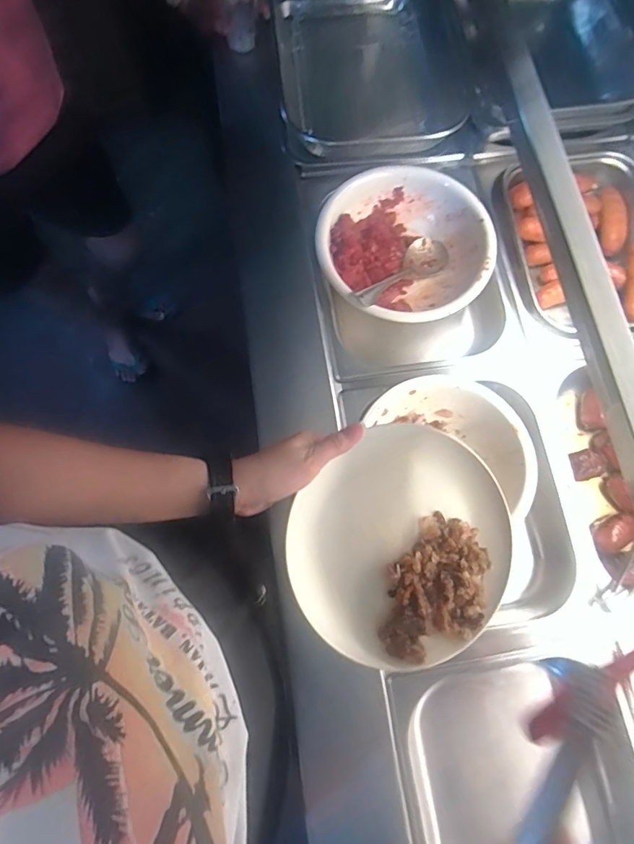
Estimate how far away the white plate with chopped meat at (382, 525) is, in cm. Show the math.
Opposite edges: (397, 424), (397, 672)
Physical size ≈ 24.0 cm
Size in the image = 672 − 424 = 248 px
Focal length ≈ 470 px
Distance = focal length × physical size / size in the image = 470 × 24.0 / 248 = 45.5 cm
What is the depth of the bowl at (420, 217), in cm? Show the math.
Opposite edges: (314, 242), (496, 242)
Physical size ≈ 26.7 cm
Size in the image = 496 − 314 = 182 px
Distance = focal length × physical size / size in the image = 470 × 26.7 / 182 = 69.0 cm
